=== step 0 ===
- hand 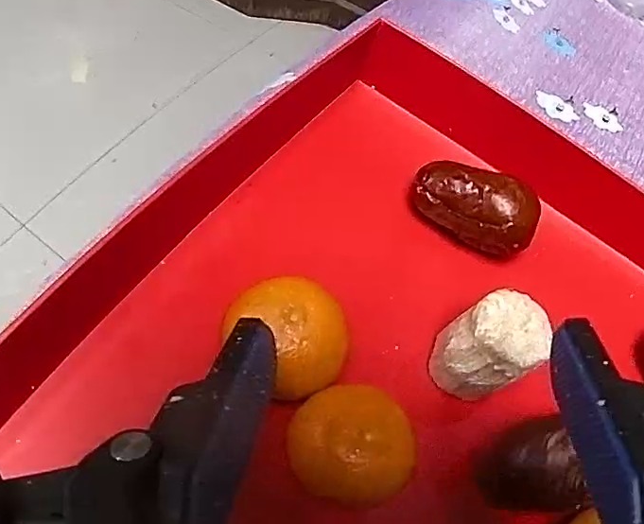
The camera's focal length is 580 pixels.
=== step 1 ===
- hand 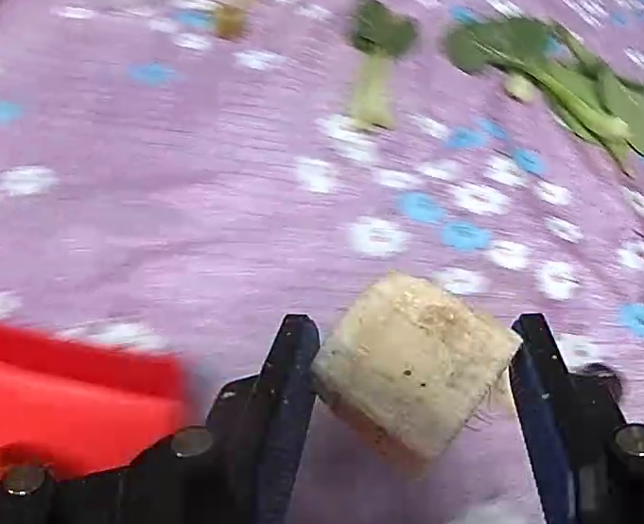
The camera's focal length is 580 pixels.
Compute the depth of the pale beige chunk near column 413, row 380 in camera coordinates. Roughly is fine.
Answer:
0.10 m
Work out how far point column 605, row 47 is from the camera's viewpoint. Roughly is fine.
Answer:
0.44 m
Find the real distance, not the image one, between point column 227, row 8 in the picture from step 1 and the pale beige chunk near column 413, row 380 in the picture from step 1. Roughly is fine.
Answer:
0.35 m
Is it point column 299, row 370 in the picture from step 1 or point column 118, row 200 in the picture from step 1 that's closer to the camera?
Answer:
point column 299, row 370 in the picture from step 1
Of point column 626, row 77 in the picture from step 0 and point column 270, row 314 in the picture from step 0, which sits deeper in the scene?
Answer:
point column 626, row 77 in the picture from step 0
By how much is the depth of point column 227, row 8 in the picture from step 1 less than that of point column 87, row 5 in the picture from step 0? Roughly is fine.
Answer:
1.06 m
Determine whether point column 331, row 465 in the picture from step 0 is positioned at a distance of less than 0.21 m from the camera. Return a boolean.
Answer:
true
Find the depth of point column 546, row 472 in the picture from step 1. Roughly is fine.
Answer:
0.08 m
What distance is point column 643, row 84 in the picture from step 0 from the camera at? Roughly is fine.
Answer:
0.34 m
